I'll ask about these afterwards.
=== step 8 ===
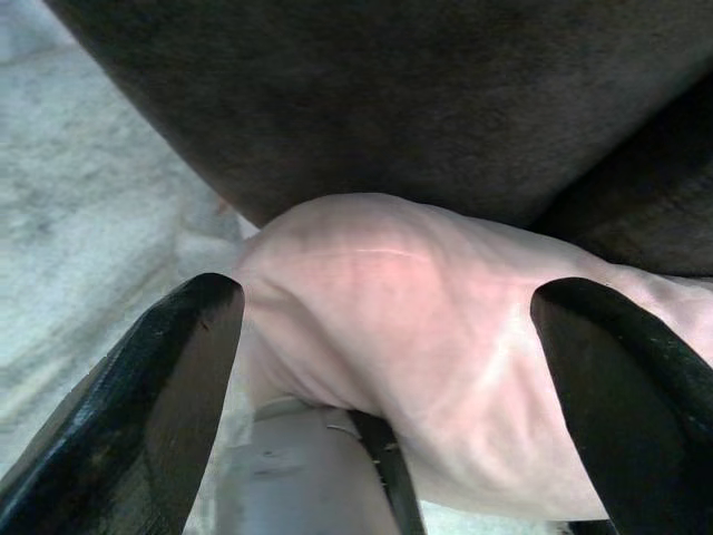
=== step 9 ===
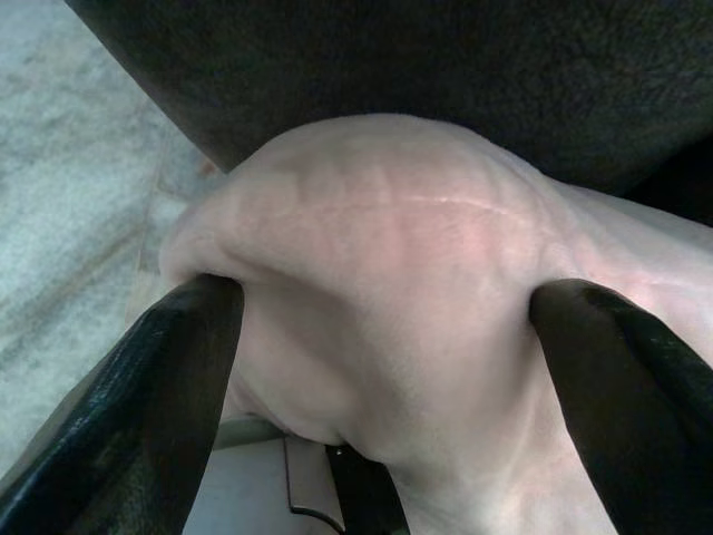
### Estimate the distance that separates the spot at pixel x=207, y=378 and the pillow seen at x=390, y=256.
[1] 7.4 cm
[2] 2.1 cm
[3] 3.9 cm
[3]

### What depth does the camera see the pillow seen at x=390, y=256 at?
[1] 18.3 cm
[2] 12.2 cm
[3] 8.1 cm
[3]

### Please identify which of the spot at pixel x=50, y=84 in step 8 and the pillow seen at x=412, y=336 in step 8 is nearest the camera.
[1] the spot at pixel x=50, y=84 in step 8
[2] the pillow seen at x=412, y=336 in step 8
[2]

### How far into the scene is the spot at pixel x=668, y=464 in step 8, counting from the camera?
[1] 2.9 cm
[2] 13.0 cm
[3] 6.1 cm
[3]

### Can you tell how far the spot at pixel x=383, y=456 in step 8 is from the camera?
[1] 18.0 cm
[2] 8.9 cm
[1]

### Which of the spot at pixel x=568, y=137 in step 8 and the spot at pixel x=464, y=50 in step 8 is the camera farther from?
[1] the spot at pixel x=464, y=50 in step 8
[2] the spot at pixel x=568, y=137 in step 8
[2]

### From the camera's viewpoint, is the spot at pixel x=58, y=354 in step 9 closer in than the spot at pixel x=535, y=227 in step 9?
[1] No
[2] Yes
[1]

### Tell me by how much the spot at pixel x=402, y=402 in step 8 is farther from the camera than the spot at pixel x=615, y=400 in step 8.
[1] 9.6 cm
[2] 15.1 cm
[1]

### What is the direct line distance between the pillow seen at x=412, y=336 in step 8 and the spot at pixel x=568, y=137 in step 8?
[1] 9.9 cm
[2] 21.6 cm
[1]

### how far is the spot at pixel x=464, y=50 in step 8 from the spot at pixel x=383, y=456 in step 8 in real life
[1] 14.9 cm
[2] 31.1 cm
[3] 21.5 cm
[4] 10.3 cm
[1]

